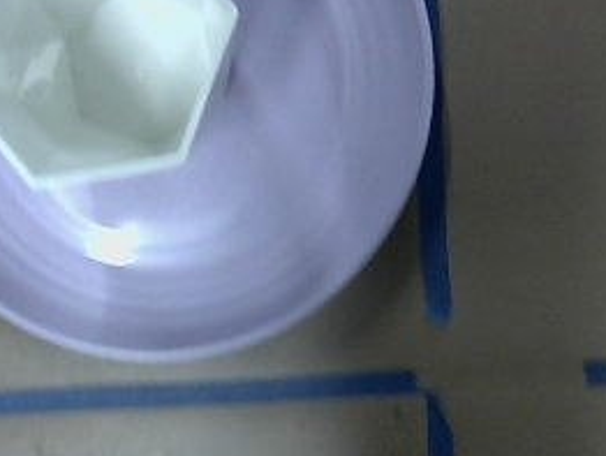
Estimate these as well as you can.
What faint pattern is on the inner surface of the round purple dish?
Faint curved rings

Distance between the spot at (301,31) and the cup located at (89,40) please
81 millimetres

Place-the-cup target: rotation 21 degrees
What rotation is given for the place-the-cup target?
The rotation given is 21 degrees.

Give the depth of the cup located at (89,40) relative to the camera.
413 millimetres

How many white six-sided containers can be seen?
There is one white six-sided container.

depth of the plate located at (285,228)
410 millimetres

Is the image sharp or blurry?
The image is somewhat blurry and soft.

